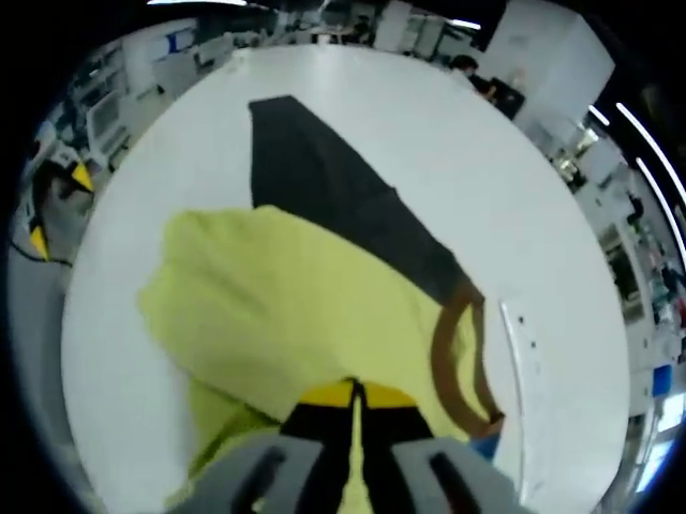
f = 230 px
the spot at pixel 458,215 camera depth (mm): 245
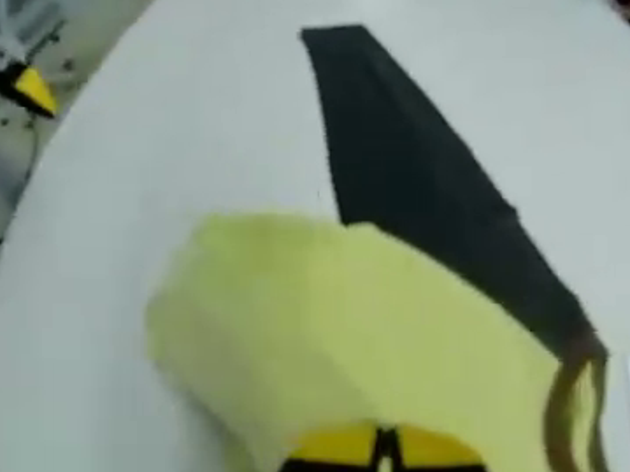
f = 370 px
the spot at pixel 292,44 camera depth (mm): 404
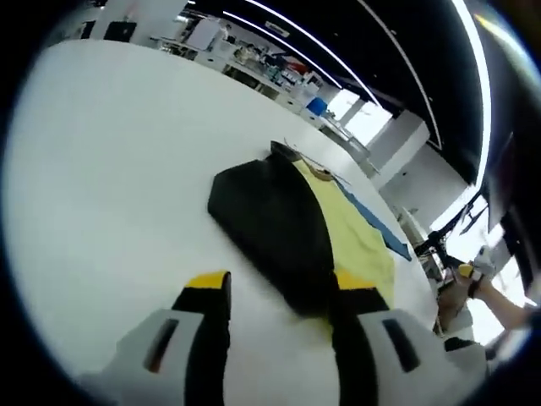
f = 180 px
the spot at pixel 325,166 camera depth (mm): 515
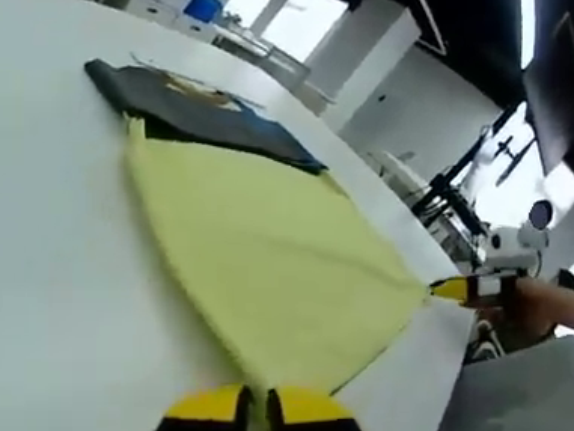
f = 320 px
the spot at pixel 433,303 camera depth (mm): 427
